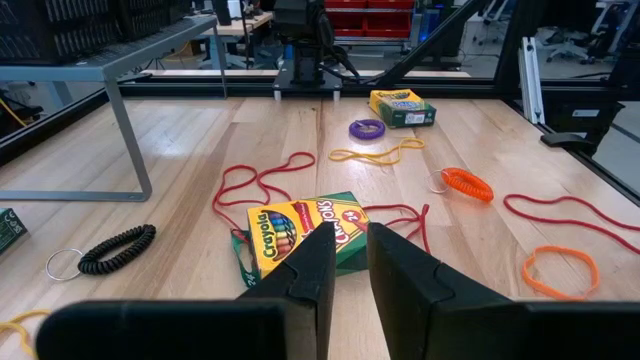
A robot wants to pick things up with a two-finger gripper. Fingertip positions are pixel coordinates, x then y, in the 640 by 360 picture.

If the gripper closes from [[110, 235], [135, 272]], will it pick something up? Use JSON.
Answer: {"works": true}

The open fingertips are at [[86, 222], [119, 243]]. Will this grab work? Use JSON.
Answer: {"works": false, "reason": "finger_hits_object"}

